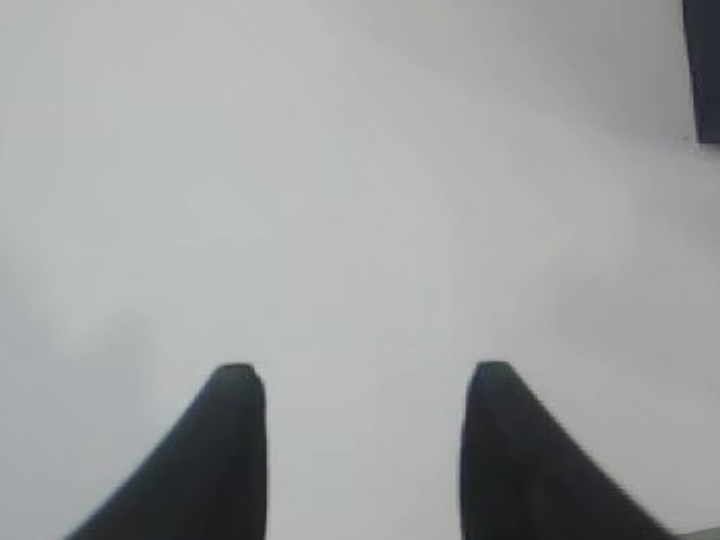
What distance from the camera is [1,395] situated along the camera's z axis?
378 mm

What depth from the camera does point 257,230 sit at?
1.361 ft

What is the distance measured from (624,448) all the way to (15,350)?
22.8 centimetres

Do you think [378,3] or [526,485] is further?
[378,3]

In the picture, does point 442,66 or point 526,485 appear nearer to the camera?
point 526,485

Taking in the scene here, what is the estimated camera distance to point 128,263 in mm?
407

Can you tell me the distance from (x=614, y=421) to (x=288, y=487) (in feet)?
0.393

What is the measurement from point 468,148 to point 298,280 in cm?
9.7

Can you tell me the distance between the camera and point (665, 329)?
0.394 m

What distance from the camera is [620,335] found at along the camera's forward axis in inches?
15.43

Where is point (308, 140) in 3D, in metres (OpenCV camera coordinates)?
(-0.022, -0.057, 0.438)

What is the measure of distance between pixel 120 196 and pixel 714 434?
0.819 feet

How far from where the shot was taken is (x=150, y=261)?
407mm

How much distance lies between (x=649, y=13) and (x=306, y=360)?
0.785 feet

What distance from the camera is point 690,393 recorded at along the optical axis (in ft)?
1.249

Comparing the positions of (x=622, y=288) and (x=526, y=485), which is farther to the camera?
(x=622, y=288)

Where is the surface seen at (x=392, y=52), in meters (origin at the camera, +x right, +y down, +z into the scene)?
(0.015, -0.101, 0.463)

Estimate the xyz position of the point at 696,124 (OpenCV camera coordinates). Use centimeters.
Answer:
(14.4, -6.2, 43.1)

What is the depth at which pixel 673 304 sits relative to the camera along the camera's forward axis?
0.399 meters

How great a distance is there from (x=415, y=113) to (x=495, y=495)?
1.178 feet

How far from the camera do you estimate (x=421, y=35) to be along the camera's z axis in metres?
0.469
